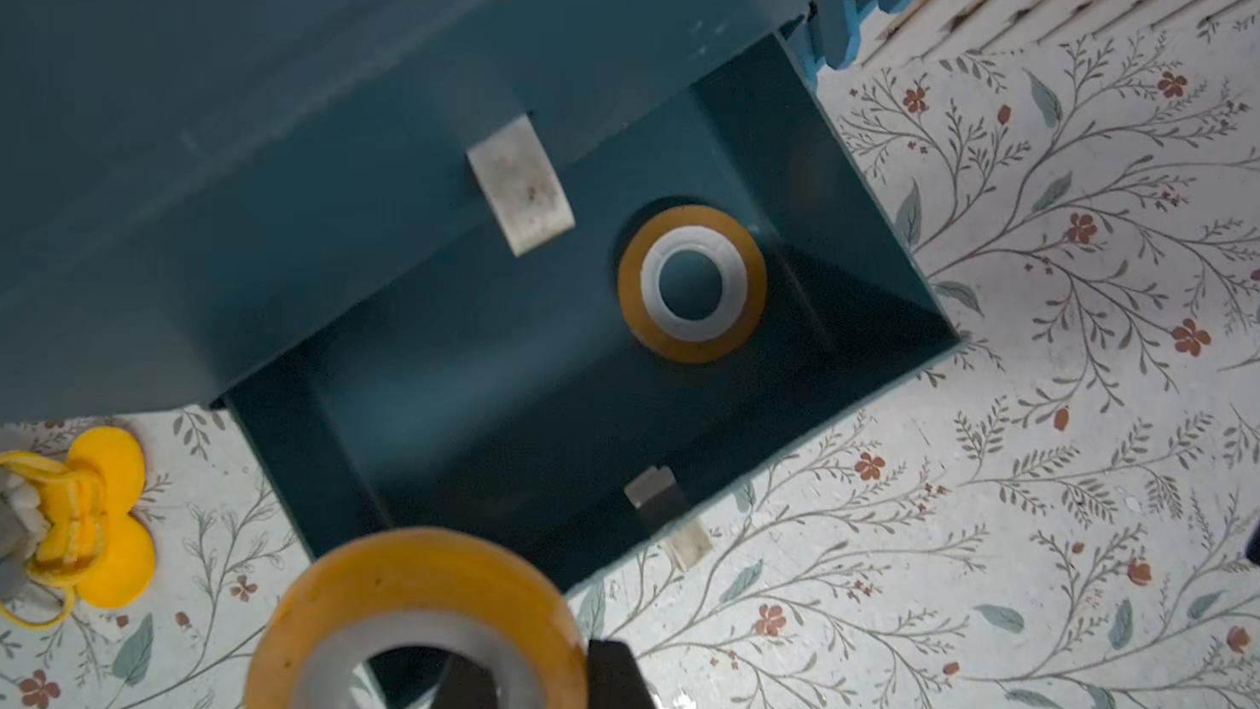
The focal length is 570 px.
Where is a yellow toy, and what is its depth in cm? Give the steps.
Position in the image: (95, 554)
Edges: (38, 455), (82, 600)
Size in the image = sqrt((82 - 38)**2 + (600 - 455)**2) = 152 px
Actual size ~ 6.9 cm
Depth = focal length * actual size / size in the image = 570 * 6.9 / 152 = 25.9 cm
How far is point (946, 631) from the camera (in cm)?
28.3
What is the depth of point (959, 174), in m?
0.30
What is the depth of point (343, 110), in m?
0.07
